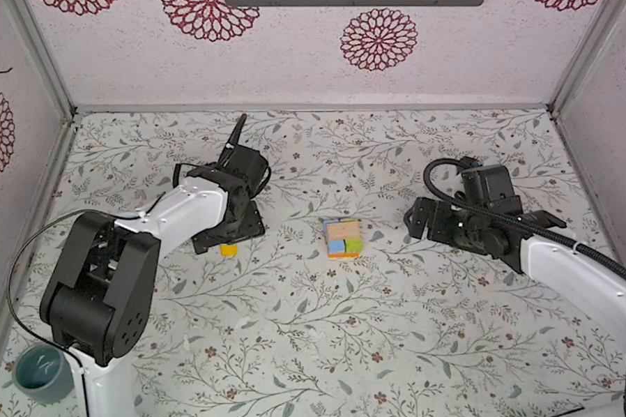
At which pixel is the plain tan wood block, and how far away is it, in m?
(347, 230), 0.969 m
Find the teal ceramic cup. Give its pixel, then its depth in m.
(40, 372), 0.839 m
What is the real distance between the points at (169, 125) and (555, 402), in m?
0.930
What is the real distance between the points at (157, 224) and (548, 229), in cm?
46.2
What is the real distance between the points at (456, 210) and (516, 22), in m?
0.526
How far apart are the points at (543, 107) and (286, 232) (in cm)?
72.6
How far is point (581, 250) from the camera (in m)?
0.579
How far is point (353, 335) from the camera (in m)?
0.894
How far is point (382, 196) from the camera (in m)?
1.087
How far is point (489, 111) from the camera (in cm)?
124.2
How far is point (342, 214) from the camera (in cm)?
105.2
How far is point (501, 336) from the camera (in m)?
0.891
